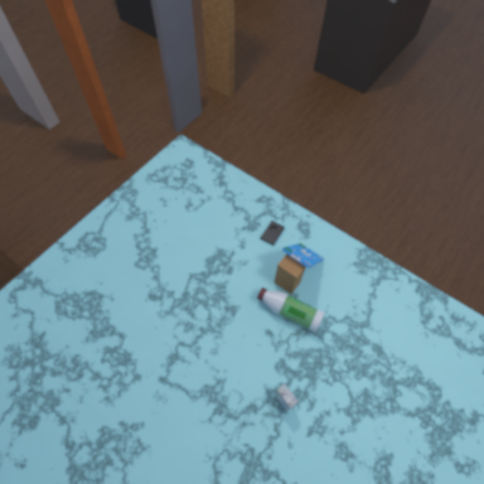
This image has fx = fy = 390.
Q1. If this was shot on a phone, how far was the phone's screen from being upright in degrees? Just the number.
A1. 60

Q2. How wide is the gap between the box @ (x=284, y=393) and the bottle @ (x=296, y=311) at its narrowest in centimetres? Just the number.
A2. 14

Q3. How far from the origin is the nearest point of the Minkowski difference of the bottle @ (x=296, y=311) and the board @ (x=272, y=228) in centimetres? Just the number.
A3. 13

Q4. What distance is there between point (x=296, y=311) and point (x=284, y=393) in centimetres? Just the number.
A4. 17

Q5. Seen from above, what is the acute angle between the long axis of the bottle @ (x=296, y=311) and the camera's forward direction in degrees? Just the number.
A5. 64

